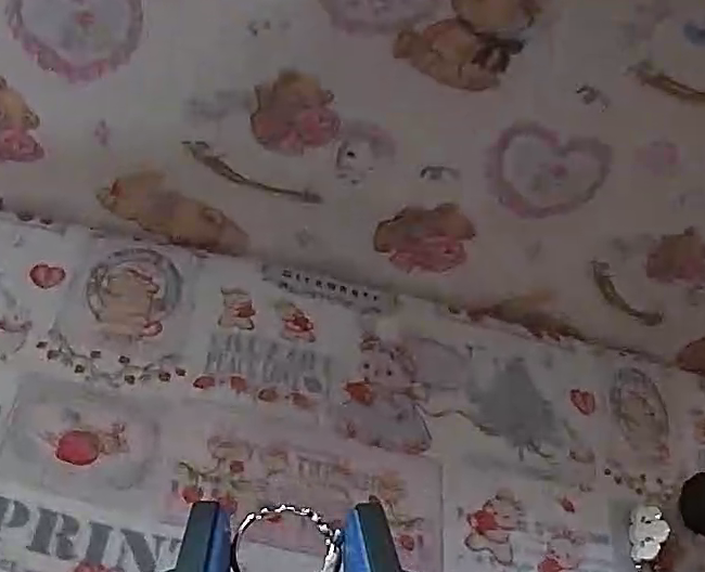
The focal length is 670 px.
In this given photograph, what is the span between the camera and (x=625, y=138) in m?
0.171

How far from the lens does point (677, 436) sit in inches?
8.57

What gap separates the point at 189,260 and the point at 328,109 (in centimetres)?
6.6

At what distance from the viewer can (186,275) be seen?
0.641 feet

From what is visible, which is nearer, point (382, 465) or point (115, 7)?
point (115, 7)

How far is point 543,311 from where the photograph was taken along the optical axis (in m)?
0.225

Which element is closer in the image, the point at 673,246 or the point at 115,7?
the point at 115,7

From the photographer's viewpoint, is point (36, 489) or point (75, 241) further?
point (75, 241)

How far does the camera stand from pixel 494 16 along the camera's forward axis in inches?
5.81

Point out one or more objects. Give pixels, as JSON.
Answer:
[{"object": "small ring", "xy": [283, 569]}]

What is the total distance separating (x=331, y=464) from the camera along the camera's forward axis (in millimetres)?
168

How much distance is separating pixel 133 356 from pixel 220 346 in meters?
0.024

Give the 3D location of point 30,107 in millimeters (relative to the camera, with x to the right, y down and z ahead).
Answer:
(-87, -51, 165)

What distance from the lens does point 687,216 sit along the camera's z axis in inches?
7.45

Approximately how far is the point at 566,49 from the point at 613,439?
0.413 ft

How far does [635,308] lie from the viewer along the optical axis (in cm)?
22.1

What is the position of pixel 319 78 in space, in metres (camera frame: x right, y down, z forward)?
(-0.007, -0.052, 0.161)
